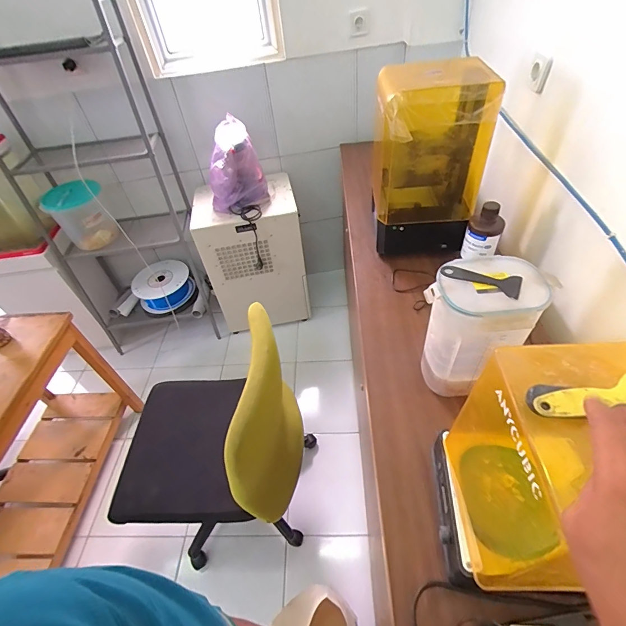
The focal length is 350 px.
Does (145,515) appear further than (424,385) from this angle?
Yes

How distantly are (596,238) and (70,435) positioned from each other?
6.799 feet

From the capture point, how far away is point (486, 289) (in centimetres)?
60.2

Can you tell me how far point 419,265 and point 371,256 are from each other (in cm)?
15.2

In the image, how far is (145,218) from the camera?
184.1 cm

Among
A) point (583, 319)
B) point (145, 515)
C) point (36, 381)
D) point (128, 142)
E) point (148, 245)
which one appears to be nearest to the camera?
point (583, 319)

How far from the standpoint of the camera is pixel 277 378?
0.946m

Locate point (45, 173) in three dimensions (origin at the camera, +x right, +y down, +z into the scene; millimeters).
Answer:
(-1114, -580, 1467)

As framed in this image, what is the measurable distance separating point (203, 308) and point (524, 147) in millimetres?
1624

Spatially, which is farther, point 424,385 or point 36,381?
point 36,381

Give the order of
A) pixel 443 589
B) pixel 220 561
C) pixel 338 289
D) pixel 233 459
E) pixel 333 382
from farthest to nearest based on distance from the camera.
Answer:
pixel 338 289
pixel 333 382
pixel 220 561
pixel 233 459
pixel 443 589

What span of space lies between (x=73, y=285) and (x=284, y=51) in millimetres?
1551

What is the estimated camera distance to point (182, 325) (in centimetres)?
206.0

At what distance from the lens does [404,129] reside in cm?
83.1

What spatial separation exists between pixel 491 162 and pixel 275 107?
3.790ft

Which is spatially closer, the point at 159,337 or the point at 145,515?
the point at 145,515

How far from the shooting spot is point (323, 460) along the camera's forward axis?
152.5cm

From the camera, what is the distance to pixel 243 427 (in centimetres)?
73.9

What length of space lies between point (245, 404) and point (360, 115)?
1.626 m

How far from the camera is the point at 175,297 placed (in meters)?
2.036

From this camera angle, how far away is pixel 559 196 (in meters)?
0.907

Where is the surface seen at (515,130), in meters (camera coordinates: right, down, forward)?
(0.623, -0.562, 1.086)

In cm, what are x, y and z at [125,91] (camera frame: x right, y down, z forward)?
(-90.6, -107.2, 170.8)
